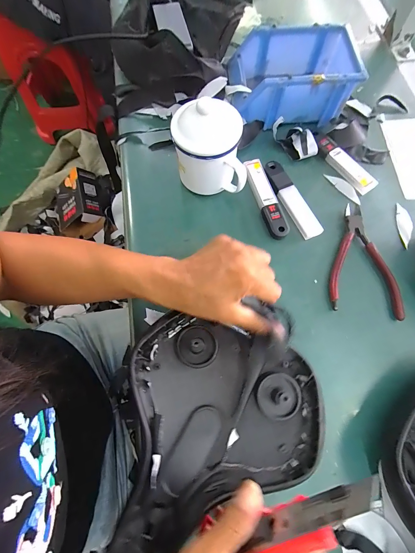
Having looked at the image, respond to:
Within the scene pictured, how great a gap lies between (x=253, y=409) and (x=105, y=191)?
0.734 metres

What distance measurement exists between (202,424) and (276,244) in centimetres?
23.5

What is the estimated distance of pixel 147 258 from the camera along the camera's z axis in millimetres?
267

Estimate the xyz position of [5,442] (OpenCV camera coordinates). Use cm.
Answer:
(-12.0, 9.9, 15.8)

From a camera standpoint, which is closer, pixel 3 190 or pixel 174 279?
pixel 174 279

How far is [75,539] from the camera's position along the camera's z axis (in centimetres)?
32.6

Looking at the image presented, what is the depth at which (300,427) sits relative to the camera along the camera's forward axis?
0.790ft

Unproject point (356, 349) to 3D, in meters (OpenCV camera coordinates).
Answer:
(0.178, 0.088, 0.320)

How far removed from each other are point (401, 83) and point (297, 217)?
36.2 centimetres

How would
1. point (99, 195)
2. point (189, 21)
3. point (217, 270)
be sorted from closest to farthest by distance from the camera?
point (217, 270) < point (189, 21) < point (99, 195)

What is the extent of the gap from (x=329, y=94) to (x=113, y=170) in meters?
0.408

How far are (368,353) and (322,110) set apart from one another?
0.361 meters

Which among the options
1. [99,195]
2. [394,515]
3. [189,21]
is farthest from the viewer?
[99,195]

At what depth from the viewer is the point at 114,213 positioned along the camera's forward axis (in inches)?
29.83

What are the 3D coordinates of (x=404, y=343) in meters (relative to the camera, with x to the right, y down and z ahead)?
(0.236, 0.080, 0.319)

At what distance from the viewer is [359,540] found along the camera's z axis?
251mm

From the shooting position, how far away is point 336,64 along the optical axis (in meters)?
0.451

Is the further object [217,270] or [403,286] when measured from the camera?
[403,286]

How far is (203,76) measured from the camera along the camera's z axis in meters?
0.400

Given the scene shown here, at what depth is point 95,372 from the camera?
0.414 meters

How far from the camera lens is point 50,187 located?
80.1 centimetres

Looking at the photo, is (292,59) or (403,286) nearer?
(403,286)

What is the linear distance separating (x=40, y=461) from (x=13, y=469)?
2.2 cm
